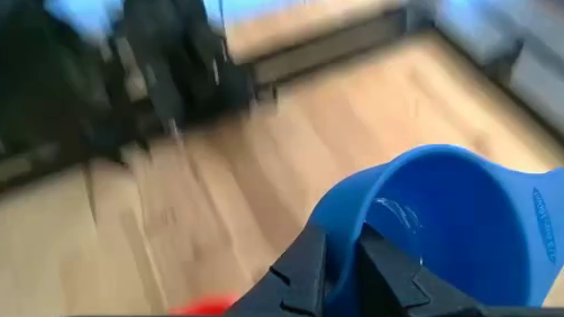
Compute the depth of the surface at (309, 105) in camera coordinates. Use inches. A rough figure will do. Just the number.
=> 20
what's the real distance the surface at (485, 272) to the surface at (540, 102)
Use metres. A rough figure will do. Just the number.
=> 0.45
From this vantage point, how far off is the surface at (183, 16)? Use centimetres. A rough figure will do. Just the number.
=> 39
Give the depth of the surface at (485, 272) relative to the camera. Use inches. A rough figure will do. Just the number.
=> 5
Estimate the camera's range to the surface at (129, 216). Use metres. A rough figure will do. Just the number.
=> 0.42
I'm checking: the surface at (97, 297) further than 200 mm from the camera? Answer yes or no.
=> yes
